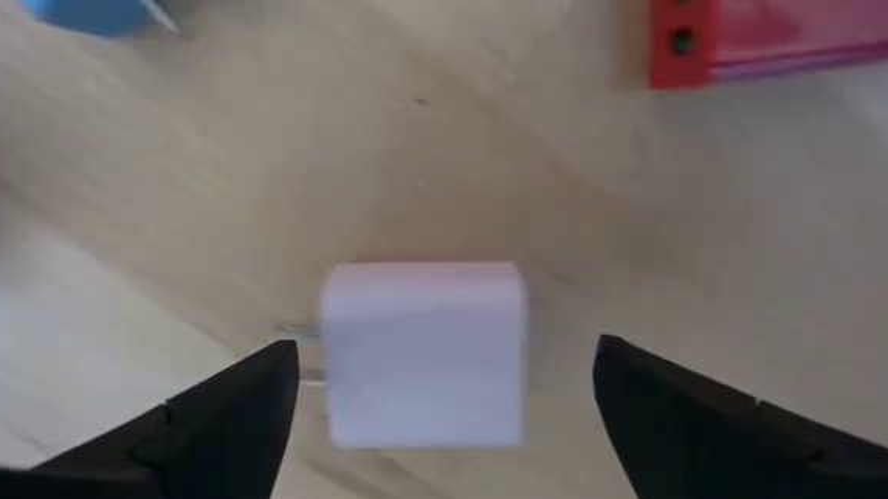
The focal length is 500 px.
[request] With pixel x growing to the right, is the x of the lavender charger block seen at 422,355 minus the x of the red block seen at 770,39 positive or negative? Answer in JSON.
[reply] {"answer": "negative"}
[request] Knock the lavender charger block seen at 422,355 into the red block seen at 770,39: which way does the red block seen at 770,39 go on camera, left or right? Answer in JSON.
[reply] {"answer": "right"}
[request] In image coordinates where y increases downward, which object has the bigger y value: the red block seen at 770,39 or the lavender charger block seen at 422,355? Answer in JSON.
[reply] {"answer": "the lavender charger block"}
